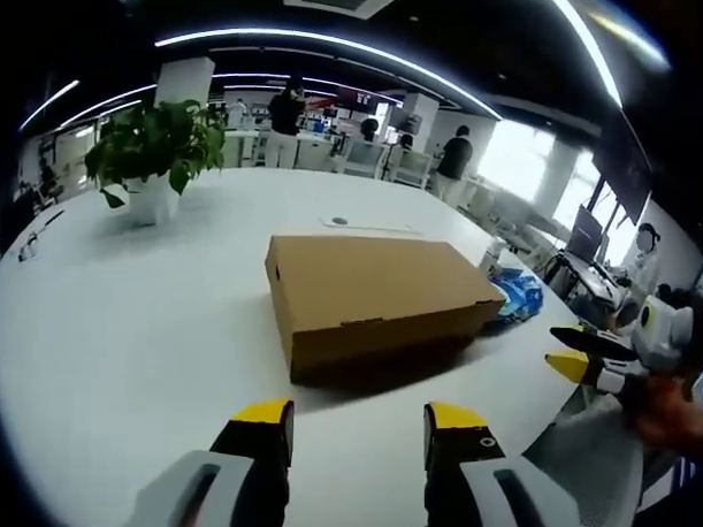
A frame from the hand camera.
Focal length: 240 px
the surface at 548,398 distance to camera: 9.9 in
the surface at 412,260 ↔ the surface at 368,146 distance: 95.4 in
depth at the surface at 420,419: 8.4 in
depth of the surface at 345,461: 6.5 in
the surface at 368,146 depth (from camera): 93.7 in
